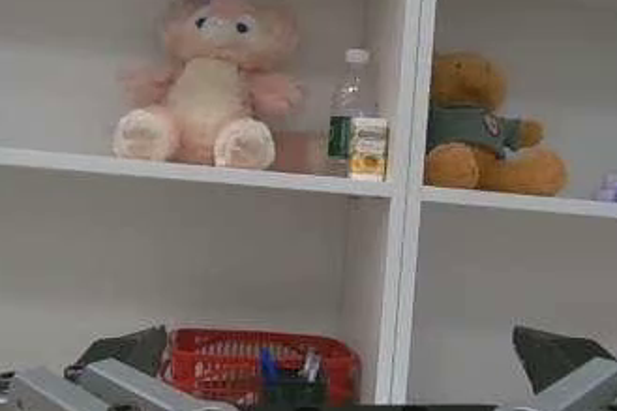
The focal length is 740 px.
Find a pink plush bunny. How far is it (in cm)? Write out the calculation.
Location: (199, 106)
Opposite edges: (163, 67), (300, 96)
Size in the image = √((300 − 163)² + (96 − 67)²) = 140 px
Real size ≈ 19.3 cm
Depth = focal length × real size ÷ size in the image = 740 × 19.3 ÷ 140 = 102.0 cm
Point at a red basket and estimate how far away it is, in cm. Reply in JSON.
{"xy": [212, 363], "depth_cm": 90.1}
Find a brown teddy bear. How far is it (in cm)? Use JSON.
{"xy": [475, 143], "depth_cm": 101.5}
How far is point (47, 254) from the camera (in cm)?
105.1
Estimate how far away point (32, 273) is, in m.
1.05
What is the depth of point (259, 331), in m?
1.09
